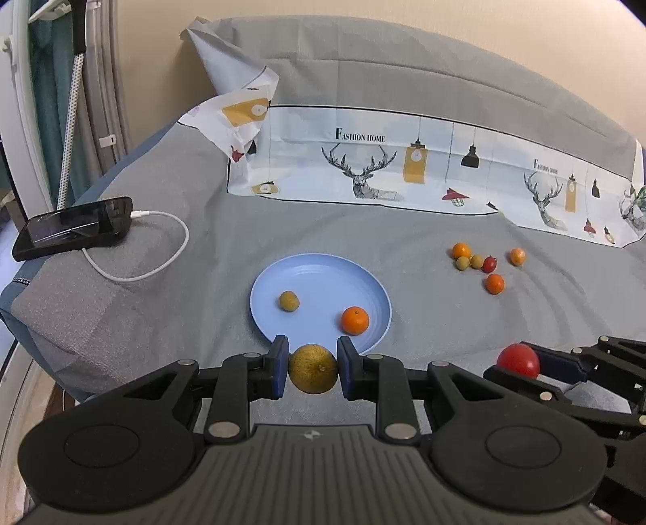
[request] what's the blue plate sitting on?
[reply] the blue plate is on a grey cloth.
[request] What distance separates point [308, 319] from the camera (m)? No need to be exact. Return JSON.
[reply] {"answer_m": 0.41}
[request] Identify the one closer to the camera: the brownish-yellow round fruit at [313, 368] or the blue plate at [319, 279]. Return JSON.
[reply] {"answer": "brownish-yellow round fruit"}
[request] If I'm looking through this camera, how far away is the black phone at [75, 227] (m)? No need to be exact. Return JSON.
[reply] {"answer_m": 0.25}
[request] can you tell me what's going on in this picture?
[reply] a black gripper holds a round brownish-yellow fruit in front of a blue plate on a grey cloth, with more small fruits and a plugged-in phone nearby.
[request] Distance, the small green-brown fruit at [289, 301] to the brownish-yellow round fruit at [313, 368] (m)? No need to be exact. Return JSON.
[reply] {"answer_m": 0.28}
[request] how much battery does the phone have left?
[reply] can't tell from the photo
